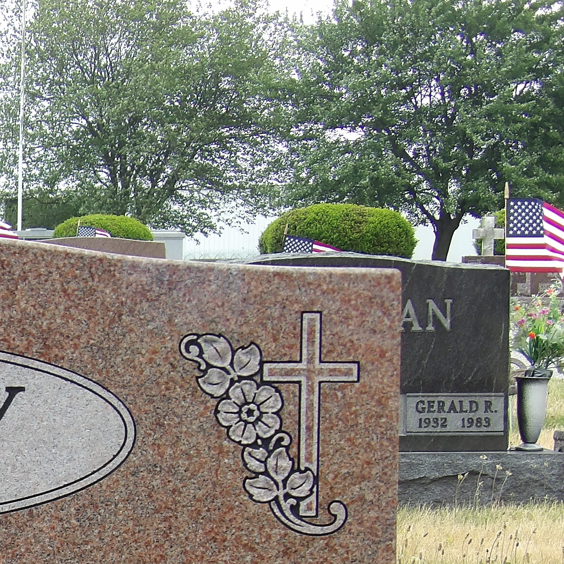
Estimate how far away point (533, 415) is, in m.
10.66
